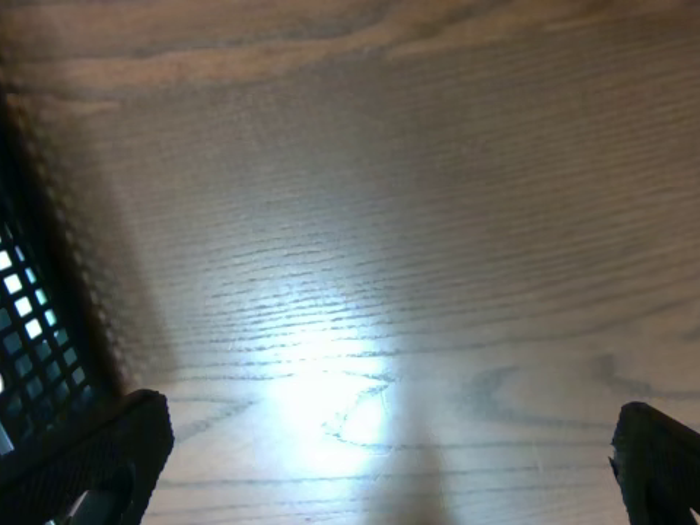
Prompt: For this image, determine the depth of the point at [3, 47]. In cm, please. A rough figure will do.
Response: ~25 cm

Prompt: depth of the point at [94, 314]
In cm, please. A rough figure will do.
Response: ~29 cm

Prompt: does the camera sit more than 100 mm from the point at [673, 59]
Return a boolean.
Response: True

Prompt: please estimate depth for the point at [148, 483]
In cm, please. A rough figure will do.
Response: ~9 cm

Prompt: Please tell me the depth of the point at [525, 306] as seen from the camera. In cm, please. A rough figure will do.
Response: ~26 cm

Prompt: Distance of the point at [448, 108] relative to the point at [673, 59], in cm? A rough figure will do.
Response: ~11 cm

